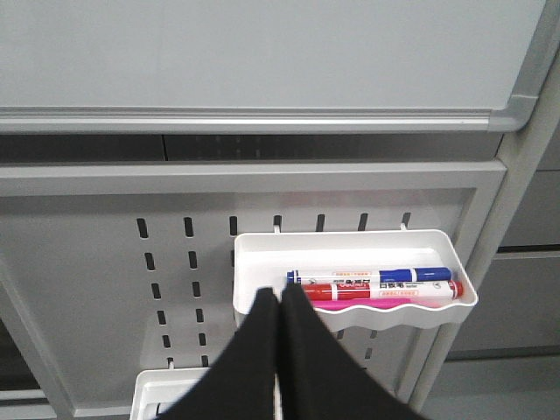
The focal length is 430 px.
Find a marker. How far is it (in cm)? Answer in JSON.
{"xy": [432, 273], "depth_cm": 38.0}
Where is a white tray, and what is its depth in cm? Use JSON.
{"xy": [265, 255], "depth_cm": 38.8}
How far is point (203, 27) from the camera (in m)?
0.275
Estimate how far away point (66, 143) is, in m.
0.321
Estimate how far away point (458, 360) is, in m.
1.073
